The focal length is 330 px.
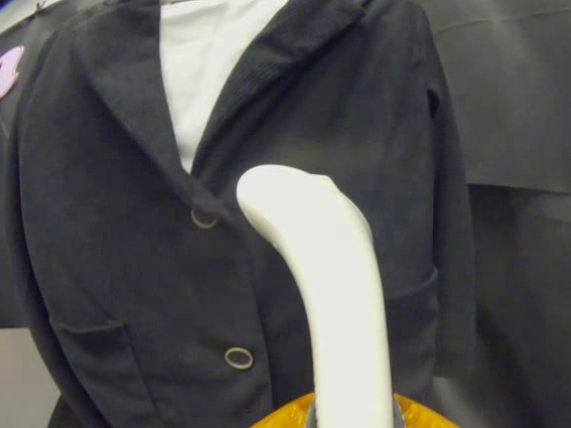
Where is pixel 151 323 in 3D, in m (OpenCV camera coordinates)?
(-0.109, 0.090, 0.225)

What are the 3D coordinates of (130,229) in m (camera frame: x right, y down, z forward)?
(-0.115, 0.007, 0.218)

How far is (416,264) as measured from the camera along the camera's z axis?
25.3 centimetres

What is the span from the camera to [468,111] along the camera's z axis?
0.50 m

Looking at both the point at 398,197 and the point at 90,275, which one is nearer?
the point at 90,275

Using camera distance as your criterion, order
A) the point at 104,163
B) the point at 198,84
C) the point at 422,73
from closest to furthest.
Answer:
1. the point at 104,163
2. the point at 198,84
3. the point at 422,73

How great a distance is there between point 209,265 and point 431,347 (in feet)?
0.71

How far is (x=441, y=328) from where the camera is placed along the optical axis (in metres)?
0.28

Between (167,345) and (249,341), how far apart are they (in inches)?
2.69

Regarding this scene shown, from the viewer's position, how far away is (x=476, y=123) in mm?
479

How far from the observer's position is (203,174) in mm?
230

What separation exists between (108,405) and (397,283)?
300 millimetres

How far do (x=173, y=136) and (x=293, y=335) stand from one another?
19.3 centimetres

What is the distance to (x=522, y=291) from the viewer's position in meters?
0.42

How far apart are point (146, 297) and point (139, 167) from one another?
108 millimetres

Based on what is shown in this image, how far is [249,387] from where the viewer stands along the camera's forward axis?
0.757 feet

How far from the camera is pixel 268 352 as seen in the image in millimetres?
237

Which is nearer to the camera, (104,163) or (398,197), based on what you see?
(104,163)

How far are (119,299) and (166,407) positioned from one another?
119 mm

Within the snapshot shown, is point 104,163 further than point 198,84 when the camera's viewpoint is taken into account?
No

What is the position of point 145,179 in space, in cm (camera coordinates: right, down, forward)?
(-9.9, -3.1, 21.2)

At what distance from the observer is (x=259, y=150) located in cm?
23.7

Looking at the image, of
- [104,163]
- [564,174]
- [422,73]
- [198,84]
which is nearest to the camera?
[104,163]
